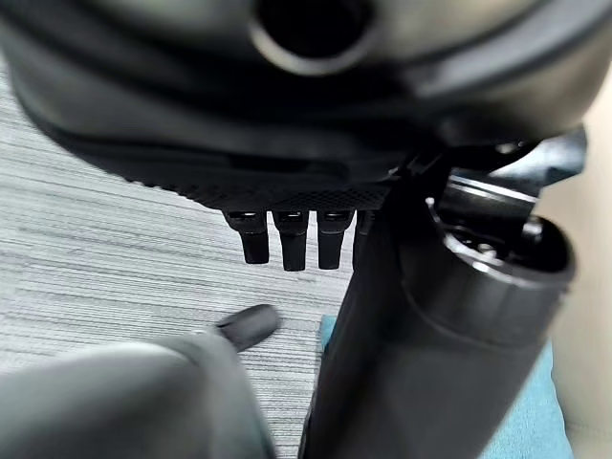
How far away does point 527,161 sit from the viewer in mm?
62

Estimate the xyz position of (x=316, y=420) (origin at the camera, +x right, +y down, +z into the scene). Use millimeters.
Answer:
(-1, 61, 98)

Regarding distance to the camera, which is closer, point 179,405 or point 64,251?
point 179,405

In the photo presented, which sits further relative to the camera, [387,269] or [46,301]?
[46,301]

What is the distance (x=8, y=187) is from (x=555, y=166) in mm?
791

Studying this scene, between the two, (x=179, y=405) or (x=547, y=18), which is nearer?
(x=547, y=18)

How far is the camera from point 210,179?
0.07m

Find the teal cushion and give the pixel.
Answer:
(525,421)

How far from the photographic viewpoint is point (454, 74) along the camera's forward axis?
0.05 metres

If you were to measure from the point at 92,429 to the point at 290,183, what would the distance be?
15.6 centimetres

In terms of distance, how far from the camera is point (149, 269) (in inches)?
22.04

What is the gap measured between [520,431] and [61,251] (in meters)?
0.82

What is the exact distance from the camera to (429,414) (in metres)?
0.07

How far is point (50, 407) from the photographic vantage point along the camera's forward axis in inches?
5.31

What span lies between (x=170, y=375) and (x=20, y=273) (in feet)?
1.85

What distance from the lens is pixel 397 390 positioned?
0.07 m

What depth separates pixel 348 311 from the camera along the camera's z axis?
0.08 m

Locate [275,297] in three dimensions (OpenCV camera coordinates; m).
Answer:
(-0.091, 0.119, 0.602)
